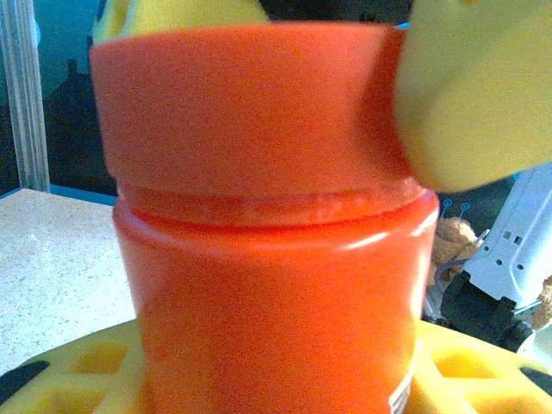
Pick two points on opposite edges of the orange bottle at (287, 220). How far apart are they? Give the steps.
Physical size ~ 5.1 cm
Edges: (121, 245), (436, 199)
Apparent size = sqrt((436 - 121)**2 + (245 - 199)**2) = 318 px
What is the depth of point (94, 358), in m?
0.07
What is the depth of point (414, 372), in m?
0.06
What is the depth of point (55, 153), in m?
0.69
